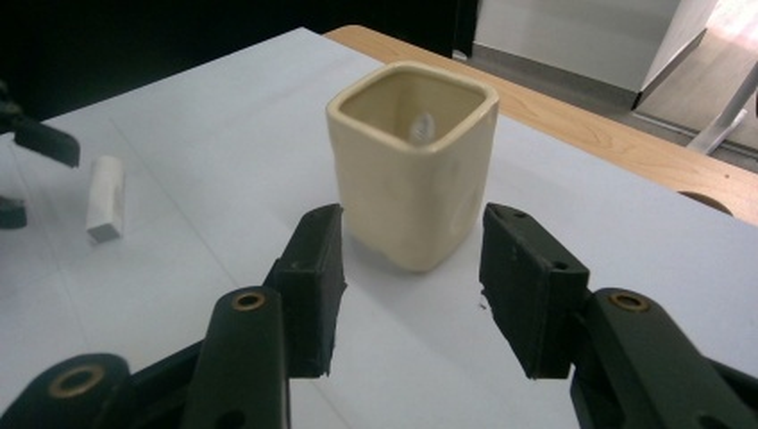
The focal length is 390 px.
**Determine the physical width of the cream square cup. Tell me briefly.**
About 95 millimeters, judging by the image.

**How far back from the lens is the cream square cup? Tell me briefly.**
Roughly 199 millimeters.

